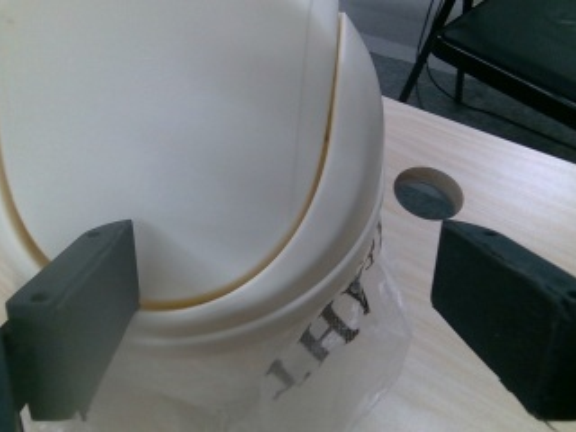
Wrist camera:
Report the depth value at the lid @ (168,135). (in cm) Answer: approximately 10.2 centimeters
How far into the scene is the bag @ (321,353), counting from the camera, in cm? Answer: approximately 13.0 centimeters
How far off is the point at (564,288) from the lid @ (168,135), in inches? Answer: approximately 3.6 inches
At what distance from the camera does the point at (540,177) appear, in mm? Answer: approximately 312 millimeters
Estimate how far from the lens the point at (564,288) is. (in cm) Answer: approximately 7.2 centimeters
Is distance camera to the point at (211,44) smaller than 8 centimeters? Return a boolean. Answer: false
